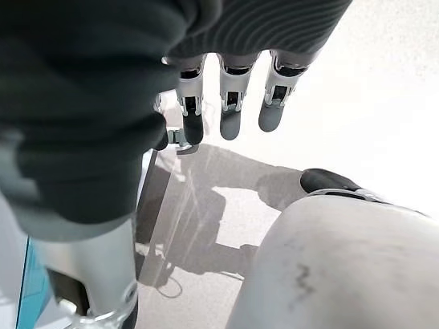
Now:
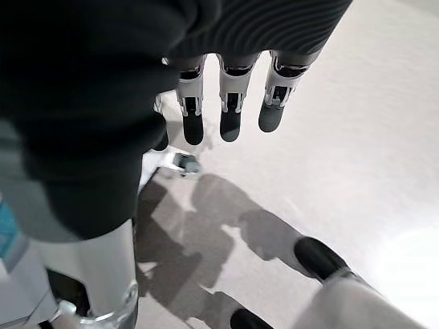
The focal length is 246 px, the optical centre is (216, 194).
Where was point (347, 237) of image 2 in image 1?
[345, 159]
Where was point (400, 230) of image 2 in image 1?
[393, 138]
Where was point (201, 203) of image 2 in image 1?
[203, 170]
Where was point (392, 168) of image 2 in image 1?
[373, 79]
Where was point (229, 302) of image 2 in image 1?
[254, 250]
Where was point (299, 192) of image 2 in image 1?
[290, 132]
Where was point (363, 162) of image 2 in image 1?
[344, 83]
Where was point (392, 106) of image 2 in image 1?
[358, 17]
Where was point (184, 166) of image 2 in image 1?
[177, 140]
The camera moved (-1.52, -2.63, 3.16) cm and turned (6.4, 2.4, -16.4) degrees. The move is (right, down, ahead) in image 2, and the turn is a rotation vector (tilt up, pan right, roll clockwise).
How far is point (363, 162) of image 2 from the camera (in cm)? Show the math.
In image 1: (344, 83)
Lens distortion: small
With the camera's turn undone = (344, 83) rotated by (-6.4, -2.4, 16.4) degrees = (348, 153)
Parallax in x = 348 - 363 = -15 px
Pixels from centre = 348 - 216 = 132 px
Depth = (focal length × move right - pixels from centre × move ahead) / parallax = (246 × (-1.52) - 132 × 3.16) / (-15) = (-373.92 - 417.12) / (-15) = -791.04 / (-15) = 52.7 cm
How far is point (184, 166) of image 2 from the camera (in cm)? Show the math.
In image 1: (177, 140)
Lens distortion: small
With the camera's turn undone = (177, 140) rotated by (-6.4, -2.4, 16.4) degrees = (180, 158)
Parallax in y = 158 - 166 = -8 px, too small to triangulate
Estimated depth ≈ 58.2 cm
